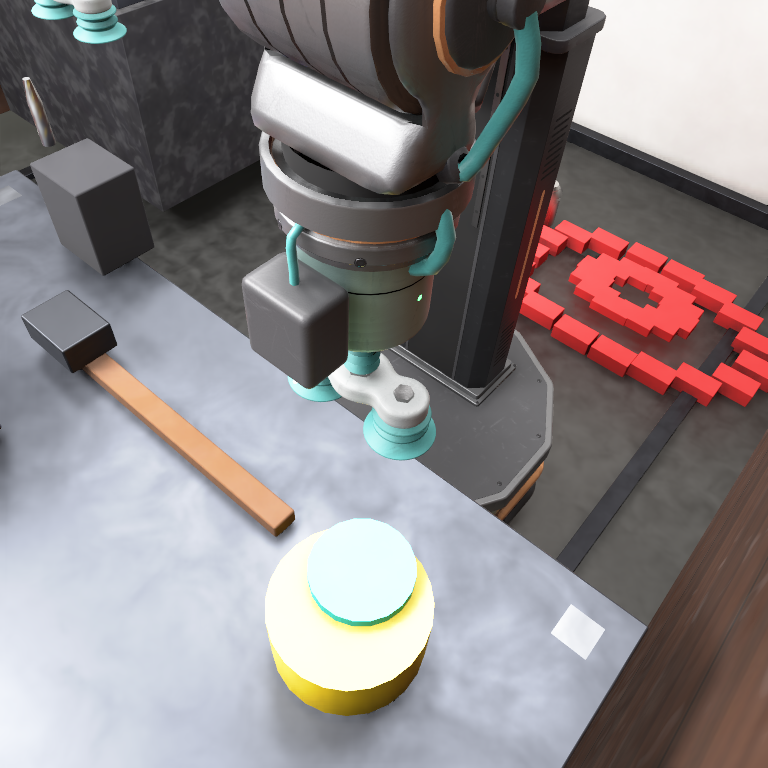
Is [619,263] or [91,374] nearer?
[91,374]

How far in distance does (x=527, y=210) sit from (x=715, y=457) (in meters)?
0.89

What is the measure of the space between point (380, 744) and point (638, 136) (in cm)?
227.1

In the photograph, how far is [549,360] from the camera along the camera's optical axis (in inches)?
67.87

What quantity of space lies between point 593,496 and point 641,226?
1.01 meters

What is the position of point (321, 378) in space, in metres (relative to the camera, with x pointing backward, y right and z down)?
(-0.244, -0.022, -0.002)

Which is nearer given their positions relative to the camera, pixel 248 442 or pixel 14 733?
pixel 14 733

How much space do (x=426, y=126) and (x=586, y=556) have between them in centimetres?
133.3

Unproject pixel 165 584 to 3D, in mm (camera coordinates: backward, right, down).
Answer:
(-460, -146, 134)

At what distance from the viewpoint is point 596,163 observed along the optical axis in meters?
2.31

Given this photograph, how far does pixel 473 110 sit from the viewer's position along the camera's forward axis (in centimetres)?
19.5

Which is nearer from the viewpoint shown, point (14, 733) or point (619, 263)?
point (14, 733)

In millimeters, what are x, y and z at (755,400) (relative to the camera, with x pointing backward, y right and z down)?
(-1671, 900, 40)

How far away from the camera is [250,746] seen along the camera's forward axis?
0.40 meters

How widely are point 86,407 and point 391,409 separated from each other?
35.7 centimetres

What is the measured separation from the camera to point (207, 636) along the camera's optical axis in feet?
1.44

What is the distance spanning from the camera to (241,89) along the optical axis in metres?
1.82

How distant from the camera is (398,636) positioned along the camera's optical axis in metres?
0.40

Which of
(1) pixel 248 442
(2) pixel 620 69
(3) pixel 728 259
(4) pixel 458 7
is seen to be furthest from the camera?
(2) pixel 620 69

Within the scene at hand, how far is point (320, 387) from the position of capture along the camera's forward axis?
12.59 inches

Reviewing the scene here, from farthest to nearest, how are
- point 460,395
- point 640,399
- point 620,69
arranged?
1. point 620,69
2. point 640,399
3. point 460,395

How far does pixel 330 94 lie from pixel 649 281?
69.95 inches

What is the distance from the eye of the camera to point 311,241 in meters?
0.22
